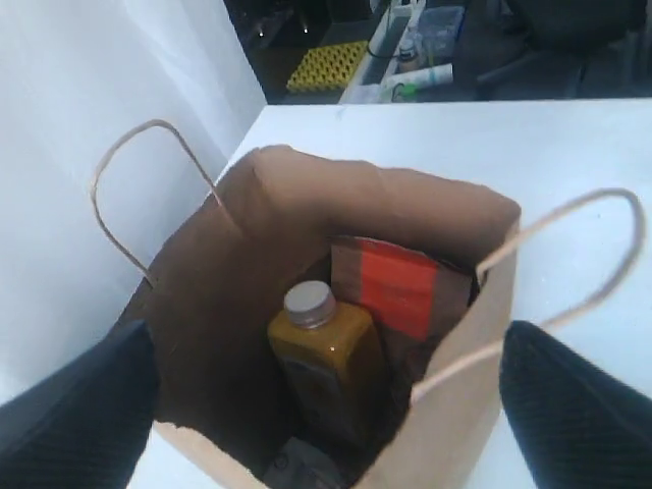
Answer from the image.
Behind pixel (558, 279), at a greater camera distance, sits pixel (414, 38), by 168.8 centimetres.
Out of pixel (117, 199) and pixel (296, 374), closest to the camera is pixel (296, 374).
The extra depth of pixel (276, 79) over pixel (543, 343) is 231.8 centimetres.
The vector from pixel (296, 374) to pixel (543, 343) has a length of 35.9 centimetres.
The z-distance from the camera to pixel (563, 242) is 55.3 centimetres.
